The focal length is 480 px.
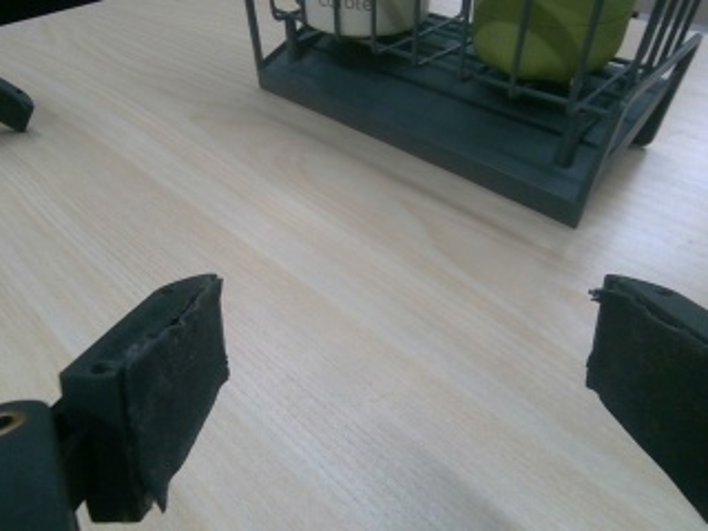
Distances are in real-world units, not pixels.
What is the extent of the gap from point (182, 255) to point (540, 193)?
0.541ft

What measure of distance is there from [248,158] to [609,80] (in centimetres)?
18.6

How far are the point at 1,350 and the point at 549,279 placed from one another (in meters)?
0.214

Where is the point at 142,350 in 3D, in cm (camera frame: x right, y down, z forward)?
(-3.0, 1.2, 6.9)

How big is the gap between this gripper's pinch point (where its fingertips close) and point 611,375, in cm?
4.6

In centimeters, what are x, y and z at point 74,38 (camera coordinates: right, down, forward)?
(-23.9, -19.4, 41.3)

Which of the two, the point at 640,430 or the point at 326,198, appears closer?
the point at 640,430

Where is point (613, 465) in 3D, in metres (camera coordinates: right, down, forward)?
(0.078, 0.060, 0.141)

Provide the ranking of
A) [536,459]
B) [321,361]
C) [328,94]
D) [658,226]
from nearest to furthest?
1. [536,459]
2. [321,361]
3. [658,226]
4. [328,94]

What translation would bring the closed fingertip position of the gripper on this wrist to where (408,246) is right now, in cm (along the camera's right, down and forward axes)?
(1.3, -1.5, 10.1)

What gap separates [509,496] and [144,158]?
0.248 m

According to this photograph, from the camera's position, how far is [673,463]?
0.247 ft

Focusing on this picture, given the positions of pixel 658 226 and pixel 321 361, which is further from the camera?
pixel 658 226

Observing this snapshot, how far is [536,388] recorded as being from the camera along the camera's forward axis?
0.527 feet

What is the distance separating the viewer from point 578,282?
194 millimetres

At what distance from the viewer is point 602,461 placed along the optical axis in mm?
142

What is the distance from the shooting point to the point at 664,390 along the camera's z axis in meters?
0.077

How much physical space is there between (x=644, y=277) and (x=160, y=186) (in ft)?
0.765

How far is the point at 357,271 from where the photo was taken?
203 millimetres

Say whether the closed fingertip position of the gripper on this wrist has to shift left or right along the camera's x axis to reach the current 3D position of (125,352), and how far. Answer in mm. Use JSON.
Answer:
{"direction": "left", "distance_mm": 43}

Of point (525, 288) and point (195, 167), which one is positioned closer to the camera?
point (525, 288)

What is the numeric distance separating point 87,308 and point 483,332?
156mm

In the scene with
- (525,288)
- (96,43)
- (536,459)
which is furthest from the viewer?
(96,43)

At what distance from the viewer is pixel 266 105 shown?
316 millimetres

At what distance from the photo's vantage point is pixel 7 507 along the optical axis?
0.048 meters

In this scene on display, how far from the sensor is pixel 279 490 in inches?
5.54

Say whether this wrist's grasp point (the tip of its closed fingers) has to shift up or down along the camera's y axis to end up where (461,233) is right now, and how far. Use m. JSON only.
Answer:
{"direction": "up", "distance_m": 0.021}
